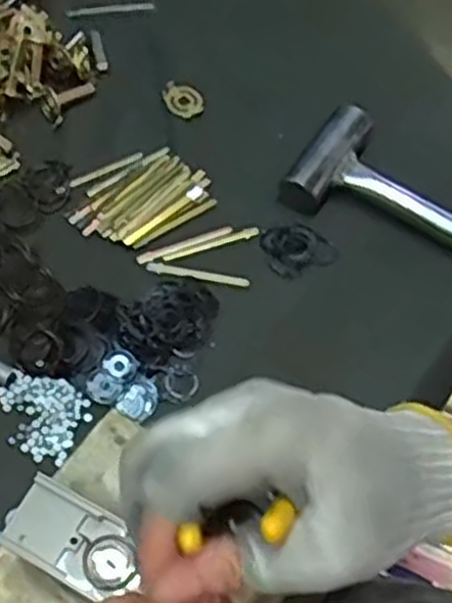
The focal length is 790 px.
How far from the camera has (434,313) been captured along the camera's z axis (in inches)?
21.86

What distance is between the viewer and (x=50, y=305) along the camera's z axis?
0.528m

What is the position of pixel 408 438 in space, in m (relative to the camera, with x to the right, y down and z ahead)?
(0.073, 0.057, 0.331)

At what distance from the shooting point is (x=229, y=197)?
586mm

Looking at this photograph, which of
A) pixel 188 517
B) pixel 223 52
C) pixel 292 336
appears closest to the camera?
pixel 188 517

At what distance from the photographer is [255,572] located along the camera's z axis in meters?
0.291

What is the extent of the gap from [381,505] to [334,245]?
0.289 metres

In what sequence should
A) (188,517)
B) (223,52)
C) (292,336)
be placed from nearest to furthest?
1. (188,517)
2. (292,336)
3. (223,52)

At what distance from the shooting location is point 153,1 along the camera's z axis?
0.664 m

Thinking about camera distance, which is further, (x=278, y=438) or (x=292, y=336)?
(x=292, y=336)

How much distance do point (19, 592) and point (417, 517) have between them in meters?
0.232

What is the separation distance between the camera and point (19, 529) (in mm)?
390

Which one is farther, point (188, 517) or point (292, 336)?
point (292, 336)

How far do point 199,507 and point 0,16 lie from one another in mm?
459

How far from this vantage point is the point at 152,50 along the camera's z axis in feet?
2.090

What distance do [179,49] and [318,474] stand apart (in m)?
0.433

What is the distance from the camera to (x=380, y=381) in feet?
1.766

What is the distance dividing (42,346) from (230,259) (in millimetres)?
142

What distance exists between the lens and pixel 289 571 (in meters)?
0.295

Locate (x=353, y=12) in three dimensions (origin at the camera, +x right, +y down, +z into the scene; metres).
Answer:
(0.095, -0.221, 0.682)

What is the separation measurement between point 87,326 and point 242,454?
10.19 inches

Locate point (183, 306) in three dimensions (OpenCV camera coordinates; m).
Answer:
(-0.028, 0.004, 0.528)

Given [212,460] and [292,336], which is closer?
[212,460]
